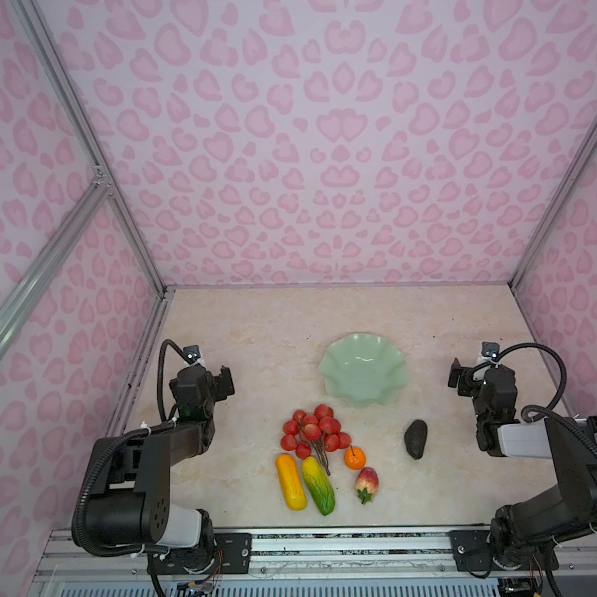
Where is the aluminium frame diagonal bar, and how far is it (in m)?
(98, 186), 0.914 m
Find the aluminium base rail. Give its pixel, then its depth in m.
(236, 563), 0.736 m
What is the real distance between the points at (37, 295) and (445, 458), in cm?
92.1
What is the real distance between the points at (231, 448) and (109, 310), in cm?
50.2
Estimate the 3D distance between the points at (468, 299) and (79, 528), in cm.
113.5
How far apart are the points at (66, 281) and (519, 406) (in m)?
1.139
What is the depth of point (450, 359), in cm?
104.6
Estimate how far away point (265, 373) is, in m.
1.028
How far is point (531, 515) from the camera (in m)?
0.603
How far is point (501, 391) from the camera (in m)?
0.706
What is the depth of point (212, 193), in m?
1.013
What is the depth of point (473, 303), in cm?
120.0
